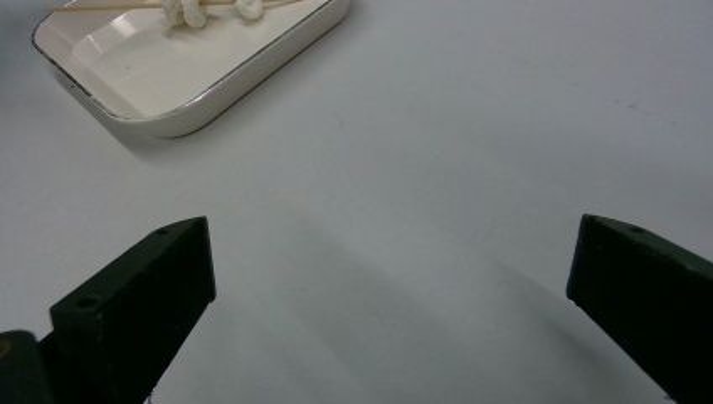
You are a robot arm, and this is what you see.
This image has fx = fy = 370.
farther from camera (the tray seen at <211, 96> vs the point at <322, 32>): the point at <322, 32>
viewer distance to the point at <71, 155>: 17 centimeters
farther from camera (the point at <81, 180> vs the point at <449, 231>): the point at <81, 180>
deeper object, the point at <401, 42> vs the point at <237, 241>: the point at <401, 42>
